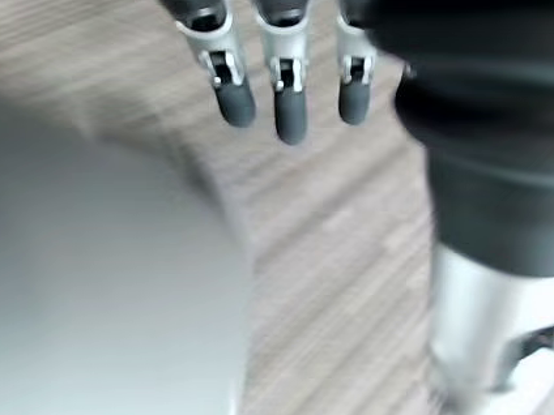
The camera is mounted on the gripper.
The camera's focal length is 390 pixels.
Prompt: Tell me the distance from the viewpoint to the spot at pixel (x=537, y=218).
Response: 0.116m

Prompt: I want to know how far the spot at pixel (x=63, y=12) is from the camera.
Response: 0.528m

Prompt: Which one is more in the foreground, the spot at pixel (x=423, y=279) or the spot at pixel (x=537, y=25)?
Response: the spot at pixel (x=537, y=25)

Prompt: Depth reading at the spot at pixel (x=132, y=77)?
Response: 0.556m

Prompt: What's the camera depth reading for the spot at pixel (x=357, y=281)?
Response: 0.700m

